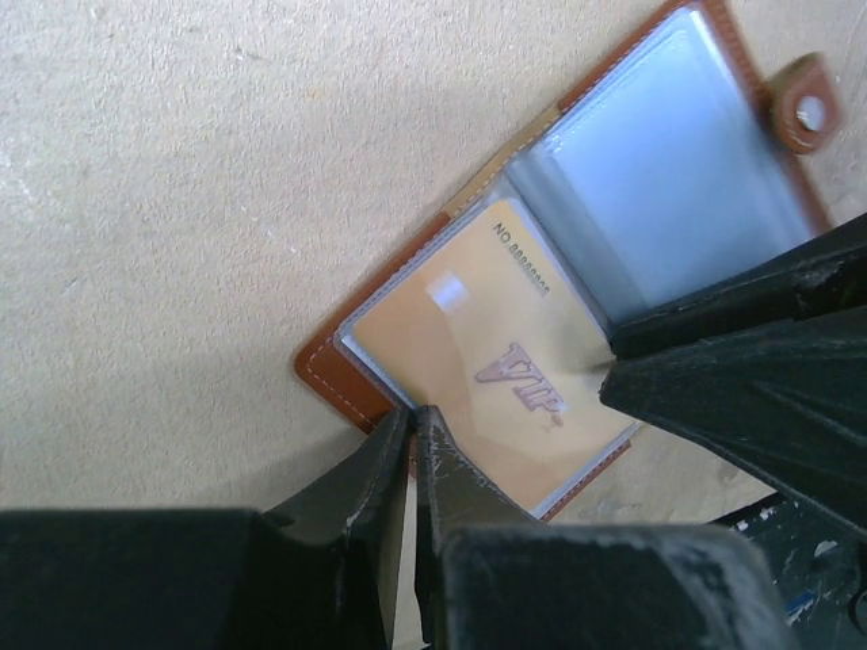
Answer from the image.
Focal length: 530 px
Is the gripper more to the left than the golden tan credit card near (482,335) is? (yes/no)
Yes.
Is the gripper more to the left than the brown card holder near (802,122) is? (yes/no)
Yes.
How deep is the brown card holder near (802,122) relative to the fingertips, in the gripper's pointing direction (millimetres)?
60 millimetres.
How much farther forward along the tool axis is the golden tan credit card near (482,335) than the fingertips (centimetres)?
2.0 centimetres.
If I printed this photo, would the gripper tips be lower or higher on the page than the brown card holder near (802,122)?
Lower.
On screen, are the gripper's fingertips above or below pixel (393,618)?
Above.
